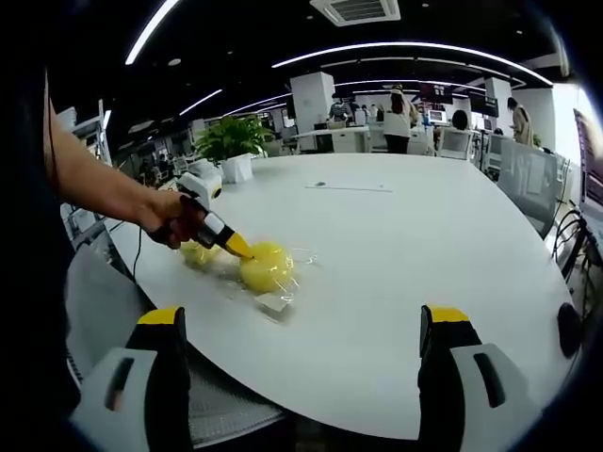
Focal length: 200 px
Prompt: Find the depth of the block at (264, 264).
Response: approx. 28.6 centimeters

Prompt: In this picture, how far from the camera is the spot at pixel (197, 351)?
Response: approx. 19.6 centimeters

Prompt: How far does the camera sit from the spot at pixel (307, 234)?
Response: approx. 41.4 centimeters

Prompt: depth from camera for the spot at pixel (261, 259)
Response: approx. 29.5 centimeters

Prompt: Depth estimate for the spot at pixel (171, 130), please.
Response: approx. 476.4 centimeters

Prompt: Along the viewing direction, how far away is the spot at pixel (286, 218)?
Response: approx. 49.0 centimeters

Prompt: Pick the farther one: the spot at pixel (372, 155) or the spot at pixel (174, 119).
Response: the spot at pixel (174, 119)

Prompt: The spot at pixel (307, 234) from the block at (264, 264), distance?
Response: approx. 14.9 centimeters

